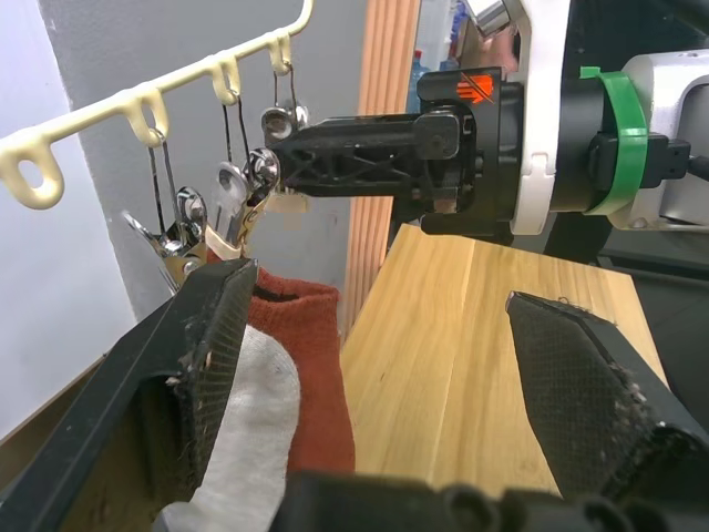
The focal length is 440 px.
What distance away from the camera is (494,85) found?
0.135 m

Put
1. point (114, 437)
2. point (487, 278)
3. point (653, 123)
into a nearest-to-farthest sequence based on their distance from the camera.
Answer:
point (114, 437), point (653, 123), point (487, 278)

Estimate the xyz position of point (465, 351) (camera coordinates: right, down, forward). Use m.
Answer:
(0.119, 0.088, 0.440)

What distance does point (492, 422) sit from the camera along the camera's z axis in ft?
1.232

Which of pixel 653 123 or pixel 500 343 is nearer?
pixel 653 123

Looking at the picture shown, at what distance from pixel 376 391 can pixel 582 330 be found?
1.133 ft

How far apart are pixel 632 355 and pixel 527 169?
0.080m

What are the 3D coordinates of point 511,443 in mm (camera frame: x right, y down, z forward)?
(136, 149, 359)

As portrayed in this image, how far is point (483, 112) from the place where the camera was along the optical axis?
13.6 cm

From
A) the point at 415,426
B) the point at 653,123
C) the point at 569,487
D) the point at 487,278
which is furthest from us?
the point at 487,278

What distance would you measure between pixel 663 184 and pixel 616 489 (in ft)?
0.385

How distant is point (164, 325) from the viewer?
70 millimetres

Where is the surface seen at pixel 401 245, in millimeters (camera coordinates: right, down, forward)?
(75, -25, 609)

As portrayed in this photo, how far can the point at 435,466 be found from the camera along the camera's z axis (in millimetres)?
347

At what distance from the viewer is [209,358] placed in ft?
0.229

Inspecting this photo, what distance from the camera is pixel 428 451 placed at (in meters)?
0.357

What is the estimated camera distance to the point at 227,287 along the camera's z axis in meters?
0.080

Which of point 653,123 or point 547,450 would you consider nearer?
point 547,450

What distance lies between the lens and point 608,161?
0.445 ft

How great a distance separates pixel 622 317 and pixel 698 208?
395 mm

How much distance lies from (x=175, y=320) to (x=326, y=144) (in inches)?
3.55

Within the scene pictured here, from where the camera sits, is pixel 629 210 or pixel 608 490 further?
pixel 629 210

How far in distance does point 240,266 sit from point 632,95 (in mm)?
131
